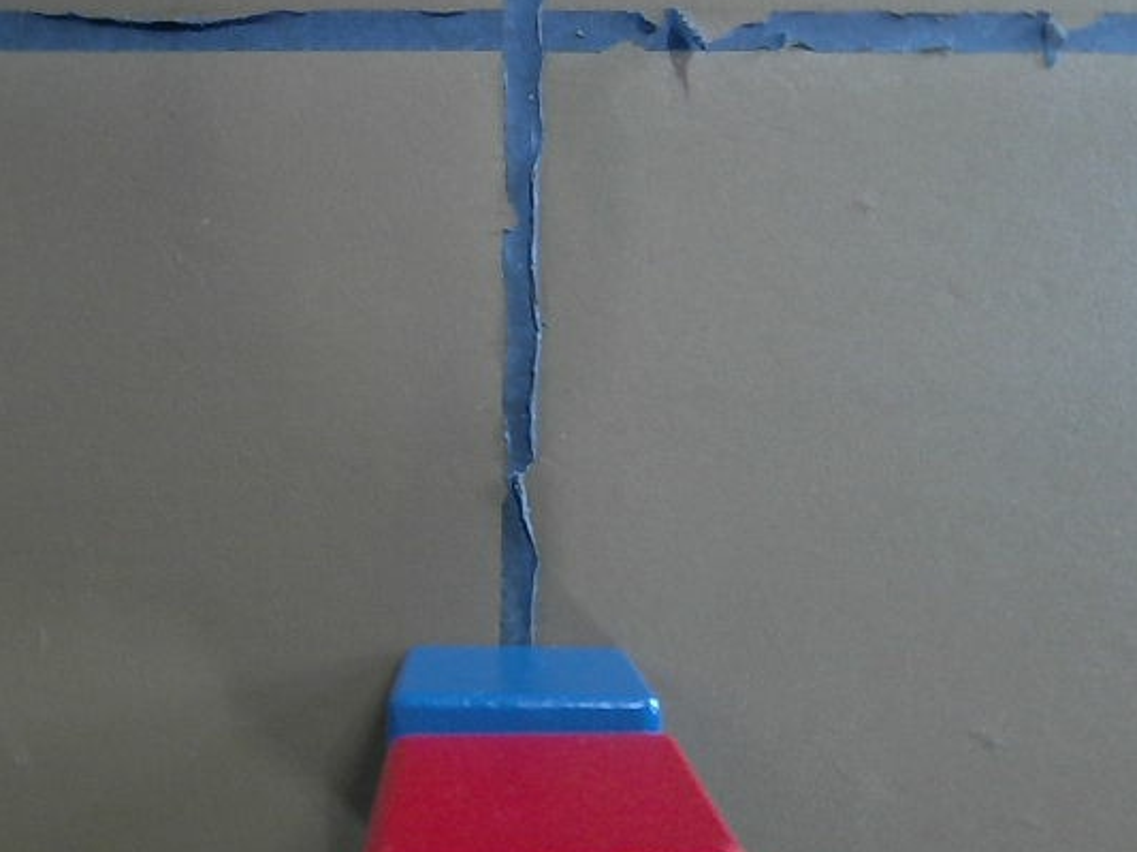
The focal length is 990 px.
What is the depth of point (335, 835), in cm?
22.6
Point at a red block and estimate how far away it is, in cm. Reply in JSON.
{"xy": [557, 825], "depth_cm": 14.2}
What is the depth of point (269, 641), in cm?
22.8
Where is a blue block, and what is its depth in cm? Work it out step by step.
Pixel: (521, 688)
Opposite edges: (391, 697), (647, 685)
Apparent size = √((647 - 391)² + (697 - 685)²) = 256 px
True size ≈ 5.0 cm
Depth = focal length · true size / apparent size = 990 · 5.0 / 256 = 19.3 cm
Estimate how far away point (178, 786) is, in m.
0.227
